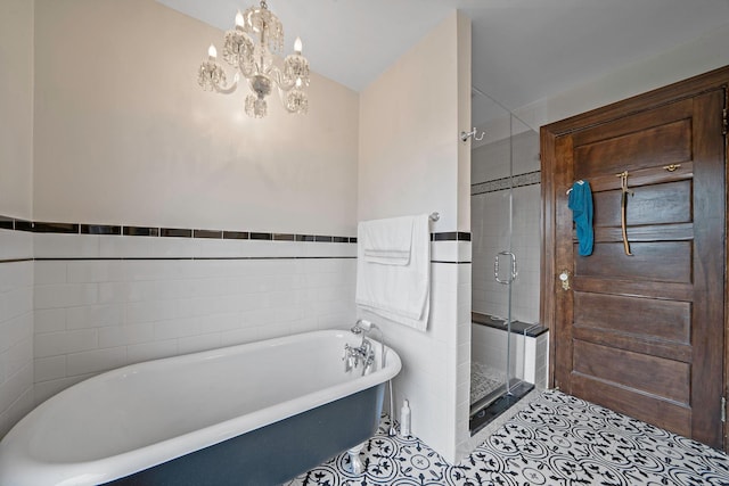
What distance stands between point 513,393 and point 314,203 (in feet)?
6.61

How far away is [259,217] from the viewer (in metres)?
1.78

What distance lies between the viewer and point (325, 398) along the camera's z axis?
115cm

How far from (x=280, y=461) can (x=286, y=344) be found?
69 centimetres

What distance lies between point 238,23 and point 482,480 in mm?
2358

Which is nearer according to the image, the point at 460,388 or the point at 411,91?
the point at 460,388

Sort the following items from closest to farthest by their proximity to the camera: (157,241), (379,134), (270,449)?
1. (270,449)
2. (157,241)
3. (379,134)

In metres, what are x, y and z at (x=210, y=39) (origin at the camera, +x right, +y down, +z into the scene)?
(-0.92, -1.21, 1.63)

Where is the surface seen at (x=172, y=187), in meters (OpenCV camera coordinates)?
(-1.04, -0.30, 1.49)

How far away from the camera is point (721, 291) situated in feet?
5.00

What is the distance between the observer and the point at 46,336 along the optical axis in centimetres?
121

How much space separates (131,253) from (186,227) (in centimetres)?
27

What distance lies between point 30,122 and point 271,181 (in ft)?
3.44

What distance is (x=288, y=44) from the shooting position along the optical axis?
1.74 metres

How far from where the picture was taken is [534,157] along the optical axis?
237 centimetres

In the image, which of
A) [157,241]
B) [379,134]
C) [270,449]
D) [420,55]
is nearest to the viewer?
[270,449]

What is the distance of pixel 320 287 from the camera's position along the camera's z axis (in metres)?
2.03

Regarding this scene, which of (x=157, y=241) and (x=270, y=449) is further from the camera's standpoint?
(x=157, y=241)

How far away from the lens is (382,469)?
55.1 inches

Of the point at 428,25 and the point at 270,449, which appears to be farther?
the point at 428,25

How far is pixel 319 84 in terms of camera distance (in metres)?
2.03

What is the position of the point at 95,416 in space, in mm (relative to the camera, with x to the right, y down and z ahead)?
(-1114, 716, 1134)

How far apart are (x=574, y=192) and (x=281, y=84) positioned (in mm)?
2143
